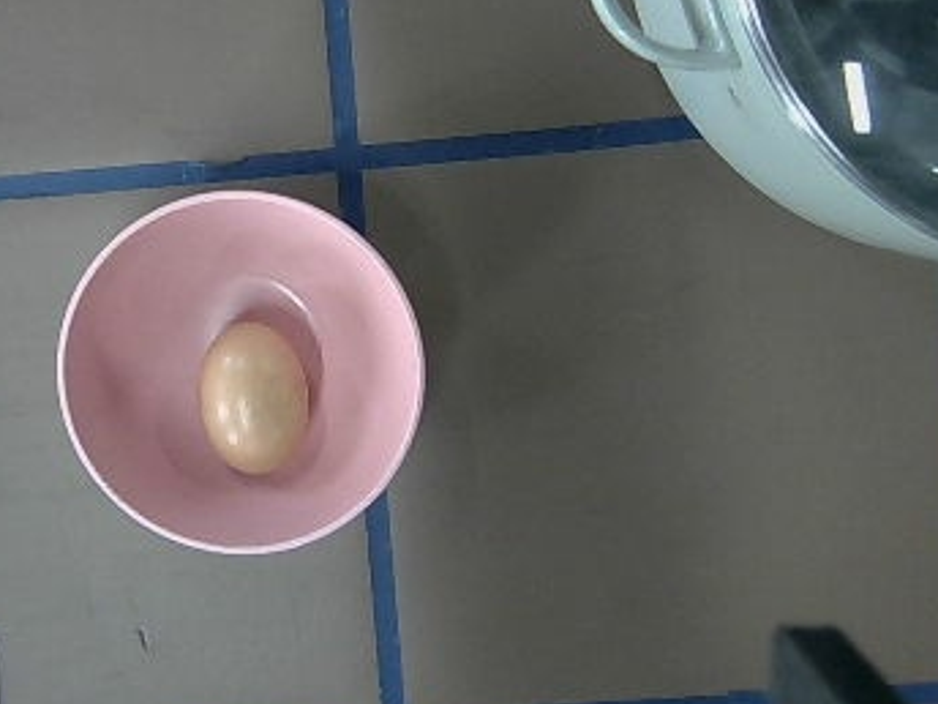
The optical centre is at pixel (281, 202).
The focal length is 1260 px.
[request] how far is the egg from the camera along each axis (x right, y down, z forward)? give three numbers in centimeters.
[reply] [-1.0, 7.6, 47.9]
